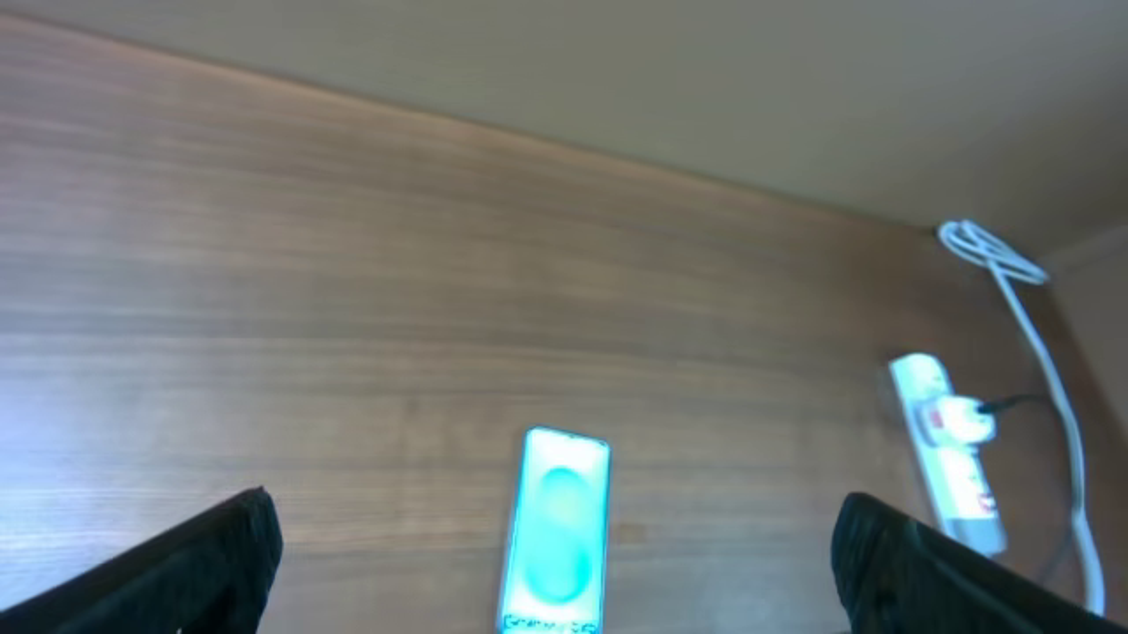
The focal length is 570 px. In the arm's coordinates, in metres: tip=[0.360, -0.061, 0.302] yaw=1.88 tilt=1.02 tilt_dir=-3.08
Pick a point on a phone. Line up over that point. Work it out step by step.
Phone: pixel (554, 575)
Going straight down, the gripper lands at: (375, 606)
Error right in the picture ≈ 0.115 m
Error up in the picture ≈ 0.022 m
Picture right, in the arm's axes = (cos(yaw), sin(yaw)) = (cos(1.88), sin(1.88)) = (-0.304, 0.953)
Picture up, in the arm's axes = (-sin(yaw), cos(yaw)) = (-0.953, -0.304)
Move = error right × picture right + error up × picture up = 0.115 × (-0.304, 0.953) + 0.022 × (-0.953, -0.304) = (-0.056, 0.103) m
Target = tip + move = (0.360, -0.061) + (-0.056, 0.103) = (0.304, 0.042) m
Distance to move = √((-0.056)² + 0.103²) = 0.117 m
Lined up before moving (within 0.02 m)? 0.117 ≥ 0.02, so no
